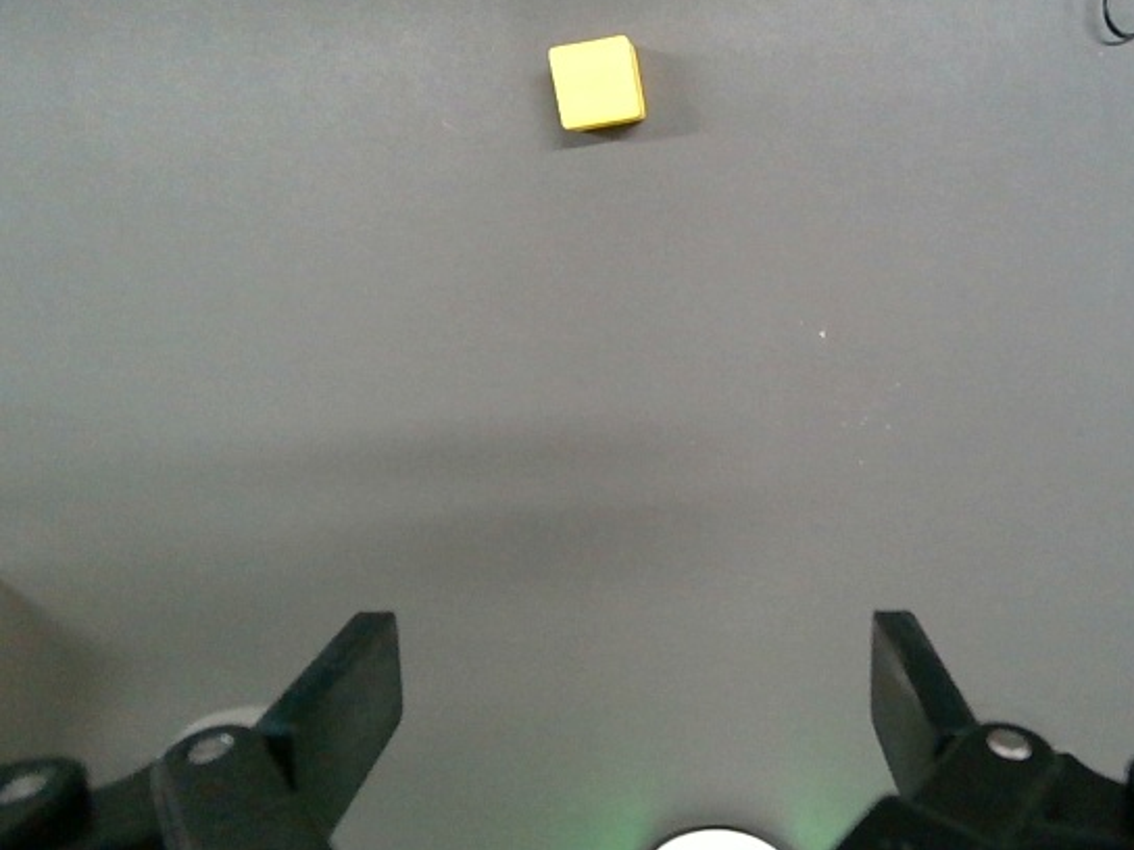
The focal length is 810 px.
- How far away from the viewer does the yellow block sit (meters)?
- 0.500 metres.
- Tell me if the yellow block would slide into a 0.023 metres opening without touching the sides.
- No.
